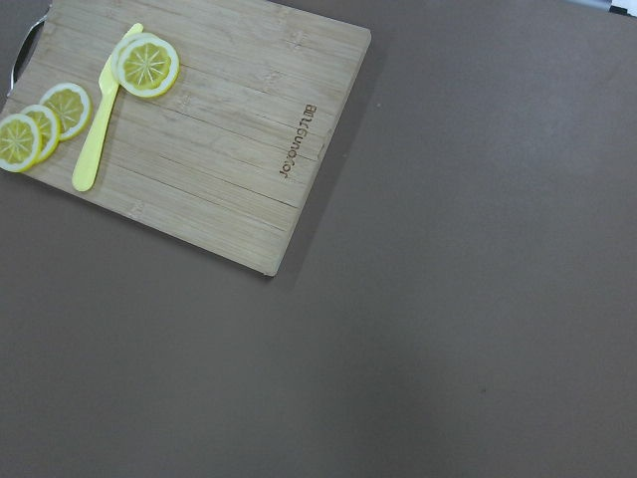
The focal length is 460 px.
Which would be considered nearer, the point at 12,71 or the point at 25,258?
the point at 25,258

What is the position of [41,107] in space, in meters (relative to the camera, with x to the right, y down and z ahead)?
(-0.273, -0.128, 0.449)

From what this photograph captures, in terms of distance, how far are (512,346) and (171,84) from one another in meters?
0.382

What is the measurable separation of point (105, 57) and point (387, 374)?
15.96 inches

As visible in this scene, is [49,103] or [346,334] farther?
[49,103]

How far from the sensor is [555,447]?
35.9 cm

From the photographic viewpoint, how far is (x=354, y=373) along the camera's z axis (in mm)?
392

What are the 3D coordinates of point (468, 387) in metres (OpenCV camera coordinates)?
(0.121, 0.123, 0.376)

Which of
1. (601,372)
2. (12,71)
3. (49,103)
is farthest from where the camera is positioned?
(12,71)

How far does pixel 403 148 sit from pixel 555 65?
0.488 ft

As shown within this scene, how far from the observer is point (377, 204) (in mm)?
408

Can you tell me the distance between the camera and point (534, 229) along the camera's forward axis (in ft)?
1.261

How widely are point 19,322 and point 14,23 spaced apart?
32.4cm

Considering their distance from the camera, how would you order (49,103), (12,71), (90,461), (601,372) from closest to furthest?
1. (601,372)
2. (90,461)
3. (49,103)
4. (12,71)

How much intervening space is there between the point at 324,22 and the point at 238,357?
31.5 cm

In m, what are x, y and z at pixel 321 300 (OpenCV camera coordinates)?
(0.002, 0.055, 0.405)

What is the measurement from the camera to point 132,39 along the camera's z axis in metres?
0.442

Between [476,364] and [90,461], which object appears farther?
[90,461]

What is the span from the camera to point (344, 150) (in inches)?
16.51

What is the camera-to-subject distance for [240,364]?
0.408m

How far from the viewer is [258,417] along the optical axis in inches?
15.72

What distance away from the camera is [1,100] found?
48.9 cm

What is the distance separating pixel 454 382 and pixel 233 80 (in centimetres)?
33.2
